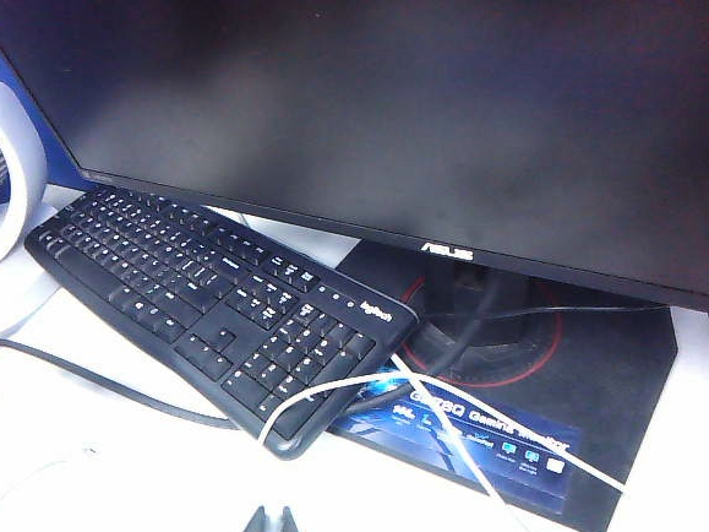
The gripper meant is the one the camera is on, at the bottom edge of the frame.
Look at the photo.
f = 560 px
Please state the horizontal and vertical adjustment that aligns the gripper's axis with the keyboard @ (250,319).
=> left by 0.058 metres, then down by 0.176 metres
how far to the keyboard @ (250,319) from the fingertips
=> approx 0.365 metres
